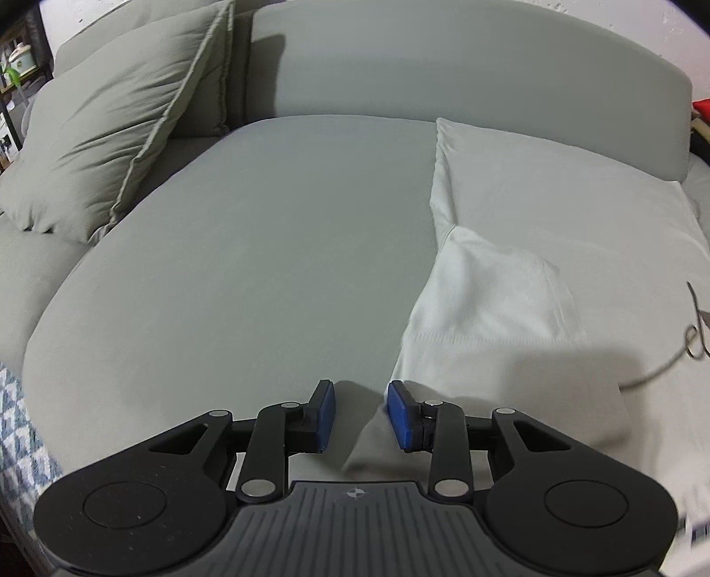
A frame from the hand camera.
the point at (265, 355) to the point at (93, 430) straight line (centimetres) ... 13.9
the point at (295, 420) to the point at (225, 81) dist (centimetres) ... 63.7
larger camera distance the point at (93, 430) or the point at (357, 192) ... point at (357, 192)
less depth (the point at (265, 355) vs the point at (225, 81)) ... point at (265, 355)
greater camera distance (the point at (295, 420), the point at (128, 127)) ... point at (128, 127)
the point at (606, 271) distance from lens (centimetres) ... 20.7
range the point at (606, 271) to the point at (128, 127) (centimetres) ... 58.9
